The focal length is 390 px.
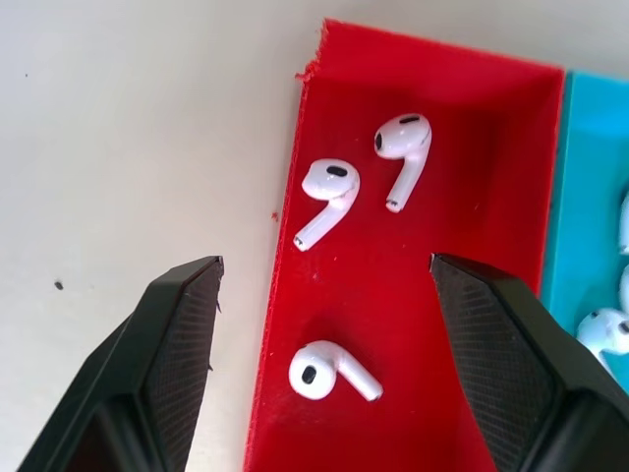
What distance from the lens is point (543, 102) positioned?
0.162 m

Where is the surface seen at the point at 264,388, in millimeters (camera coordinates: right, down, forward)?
(-20, 71, 178)

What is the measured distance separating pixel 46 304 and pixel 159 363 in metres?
0.153

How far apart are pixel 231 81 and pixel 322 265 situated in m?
0.098

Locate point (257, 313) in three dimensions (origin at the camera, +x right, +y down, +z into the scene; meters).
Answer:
(-0.023, 0.037, 0.181)

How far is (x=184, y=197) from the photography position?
0.183m

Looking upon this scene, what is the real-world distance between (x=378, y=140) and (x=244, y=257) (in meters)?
0.083

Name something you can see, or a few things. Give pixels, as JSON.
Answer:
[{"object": "red tray", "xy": [472, 197]}]

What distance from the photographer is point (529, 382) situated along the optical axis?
0.201 ft

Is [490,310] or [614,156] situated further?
[614,156]

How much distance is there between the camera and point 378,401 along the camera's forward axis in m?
0.180

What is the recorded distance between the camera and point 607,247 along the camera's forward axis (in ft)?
0.610

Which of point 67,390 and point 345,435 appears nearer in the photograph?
point 67,390

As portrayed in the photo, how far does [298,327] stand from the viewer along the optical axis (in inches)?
7.16

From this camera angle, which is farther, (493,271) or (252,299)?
(252,299)

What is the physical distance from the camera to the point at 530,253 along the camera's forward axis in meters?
0.157

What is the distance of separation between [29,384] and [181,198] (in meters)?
0.110

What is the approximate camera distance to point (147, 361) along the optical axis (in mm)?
61
